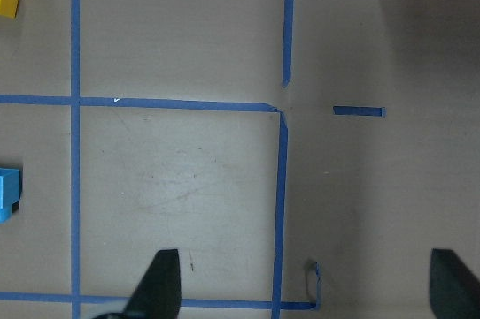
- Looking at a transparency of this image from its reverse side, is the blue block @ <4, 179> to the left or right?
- right
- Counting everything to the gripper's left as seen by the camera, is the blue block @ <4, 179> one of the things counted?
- yes
